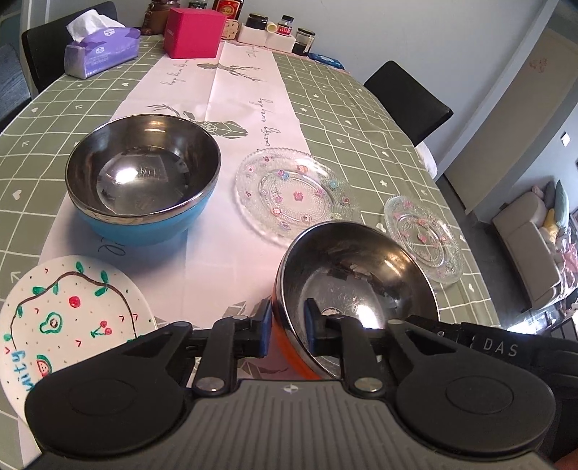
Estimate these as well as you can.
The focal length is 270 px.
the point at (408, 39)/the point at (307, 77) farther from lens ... the point at (408, 39)
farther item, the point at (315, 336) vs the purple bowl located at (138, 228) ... not in this picture
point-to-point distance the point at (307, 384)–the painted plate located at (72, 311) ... 0.192 m
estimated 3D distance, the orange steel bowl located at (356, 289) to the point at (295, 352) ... 0.089 m
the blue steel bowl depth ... 0.206 m
